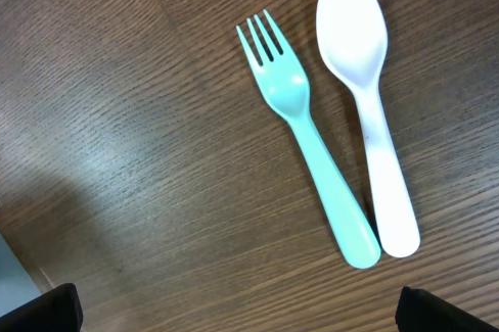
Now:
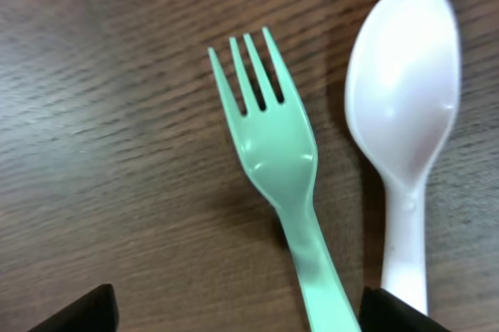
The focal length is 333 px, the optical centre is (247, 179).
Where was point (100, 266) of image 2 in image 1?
[181, 187]
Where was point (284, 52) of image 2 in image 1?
[280, 25]
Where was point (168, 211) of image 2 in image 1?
[222, 140]
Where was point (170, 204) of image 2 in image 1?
[223, 135]
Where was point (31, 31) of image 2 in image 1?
[139, 38]
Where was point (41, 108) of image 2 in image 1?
[144, 83]
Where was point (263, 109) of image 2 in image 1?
[272, 60]
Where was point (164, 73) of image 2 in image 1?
[213, 49]
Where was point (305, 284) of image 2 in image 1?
[316, 178]
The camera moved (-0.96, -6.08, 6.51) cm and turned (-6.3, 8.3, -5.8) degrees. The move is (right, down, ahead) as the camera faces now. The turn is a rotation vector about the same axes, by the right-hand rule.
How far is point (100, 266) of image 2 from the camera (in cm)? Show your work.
Match in image 1: (181, 187)
Lens distortion: small
Without the rotation = (181, 187) rotated by (6.3, -8.3, 5.8) degrees = (130, 140)
Parallax in y = 140 - 266 = -126 px
Pixels from centre = 140 - 179 = -39 px
Depth = (focal length * move down - pixels from centre * move ahead) / parallax = (333 * (-6.08) - (-39) * 6.51) / (-126) = (-2024.64 - (-253.89)) / (-126) = -1770.75 / (-126) = 14.1 cm
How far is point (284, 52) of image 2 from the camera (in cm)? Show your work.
Match in image 1: (280, 25)
Lens distortion: small
Without the rotation = (280, 25) rotated by (6.3, -8.3, 5.8) degrees = (250, -19)
Parallax in y = -19 - 52 = -71 px
Pixels from centre = -19 - 179 = -198 px
Depth = (focal length * move down - pixels from centre * move ahead) / parallax = (333 * (-6.08) - (-198) * 6.51) / (-71) = (-2024.64 - (-1288.98)) / (-71) = -735.66 / (-71) = 10.4 cm
